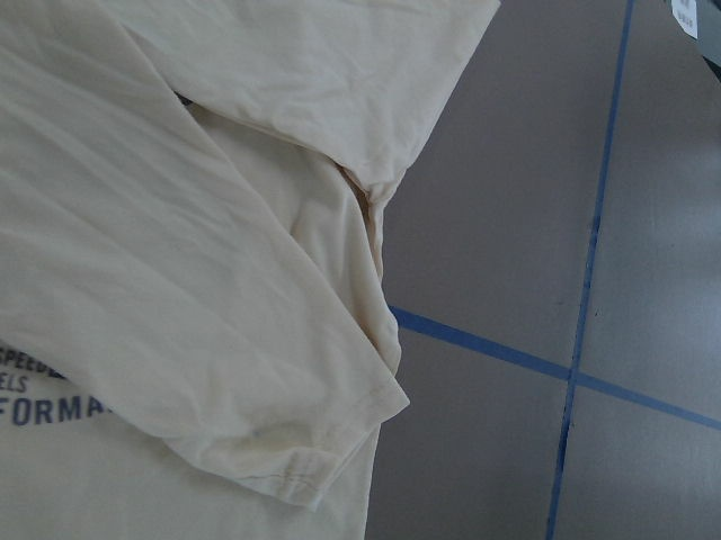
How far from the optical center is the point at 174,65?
0.224m

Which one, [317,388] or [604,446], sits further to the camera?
[604,446]

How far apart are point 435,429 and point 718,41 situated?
0.736 metres

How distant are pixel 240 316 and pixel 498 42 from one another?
267 millimetres

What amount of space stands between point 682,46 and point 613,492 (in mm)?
466

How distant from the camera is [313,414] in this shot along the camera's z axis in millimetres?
261

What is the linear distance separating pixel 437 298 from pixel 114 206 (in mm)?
192

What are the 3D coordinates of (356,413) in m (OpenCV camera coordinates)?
(-0.002, 0.073, 0.272)

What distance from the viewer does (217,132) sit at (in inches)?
9.33

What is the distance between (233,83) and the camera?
238mm

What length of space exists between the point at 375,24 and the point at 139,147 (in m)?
0.150

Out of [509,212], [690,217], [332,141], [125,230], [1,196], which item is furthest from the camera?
[690,217]

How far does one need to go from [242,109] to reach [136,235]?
7.4cm

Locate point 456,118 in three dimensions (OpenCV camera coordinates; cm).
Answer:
(6.2, -10.0, 33.7)

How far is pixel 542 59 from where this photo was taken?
1.302 feet

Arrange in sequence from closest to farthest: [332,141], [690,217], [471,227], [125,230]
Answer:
[125,230]
[332,141]
[471,227]
[690,217]

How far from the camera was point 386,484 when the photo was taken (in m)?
0.300

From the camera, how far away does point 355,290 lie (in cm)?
27.0

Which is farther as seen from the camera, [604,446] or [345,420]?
[604,446]

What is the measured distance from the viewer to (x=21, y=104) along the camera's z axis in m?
0.189

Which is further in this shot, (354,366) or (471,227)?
(471,227)

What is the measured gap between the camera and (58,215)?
194 mm

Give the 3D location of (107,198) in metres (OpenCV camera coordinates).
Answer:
(-0.100, -0.029, 0.206)
